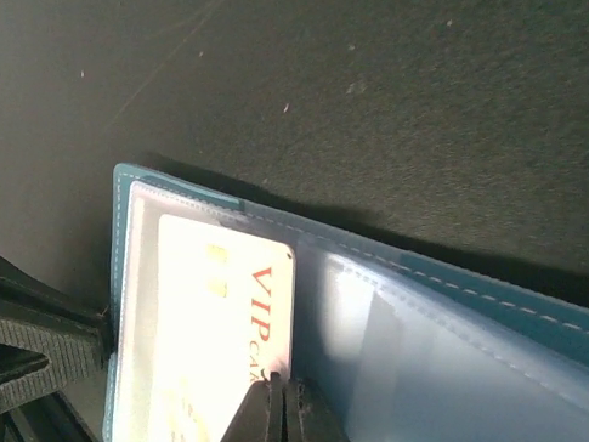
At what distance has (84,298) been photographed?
188mm

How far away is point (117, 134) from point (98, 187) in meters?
0.024

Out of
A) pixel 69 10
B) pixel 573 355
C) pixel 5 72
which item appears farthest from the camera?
pixel 5 72

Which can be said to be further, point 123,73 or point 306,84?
point 123,73

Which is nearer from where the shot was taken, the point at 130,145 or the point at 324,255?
the point at 324,255

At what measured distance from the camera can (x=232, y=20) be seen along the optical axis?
4.89 inches

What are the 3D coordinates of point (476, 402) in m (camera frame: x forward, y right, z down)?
(0.078, 0.030, 0.030)

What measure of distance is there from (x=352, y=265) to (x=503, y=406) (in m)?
0.036

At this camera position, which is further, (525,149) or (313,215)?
(313,215)

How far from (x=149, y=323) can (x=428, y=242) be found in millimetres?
84

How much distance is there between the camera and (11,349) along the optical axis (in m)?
0.162

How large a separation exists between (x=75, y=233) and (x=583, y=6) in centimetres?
18.3

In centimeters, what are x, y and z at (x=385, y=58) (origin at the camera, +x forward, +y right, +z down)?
(9.4, 1.7, -3.1)

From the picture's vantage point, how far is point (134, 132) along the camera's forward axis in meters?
0.159

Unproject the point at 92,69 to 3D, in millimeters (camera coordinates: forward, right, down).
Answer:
(178, -77, -57)

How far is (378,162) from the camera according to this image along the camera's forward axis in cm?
9.5

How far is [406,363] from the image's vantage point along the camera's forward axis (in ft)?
0.285

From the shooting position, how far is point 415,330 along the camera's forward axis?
86mm

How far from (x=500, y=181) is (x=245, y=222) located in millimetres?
57

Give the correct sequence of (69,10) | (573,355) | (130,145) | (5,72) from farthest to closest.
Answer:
1. (5,72)
2. (69,10)
3. (130,145)
4. (573,355)

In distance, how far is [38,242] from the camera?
222mm

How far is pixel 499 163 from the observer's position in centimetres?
8.0
